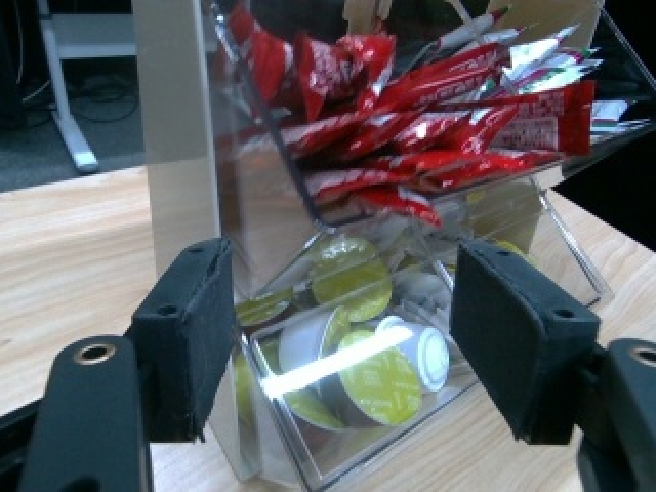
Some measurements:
**If I'm looking through this camera, how far away is the surface at 388,320 (millimetres)? No need to be exact. Leave out the unit.**
264

**90 mm: is the surface at 388,201 farther than that from the camera?**
Yes

**How much farther away does the surface at 542,62 sit than the surface at 464,329 (millimetres)? No need to be exact. Leave out the unit.**
151

**How much distance lies between the surface at 542,62 and the surface at 388,201, point to point (millimetres)? No need to be exact. Leave out the unit.**
180

**From this vantage point, how far off is the surface at 277,203 (millimetres)? No need to be exact. Leave out the unit.**
143

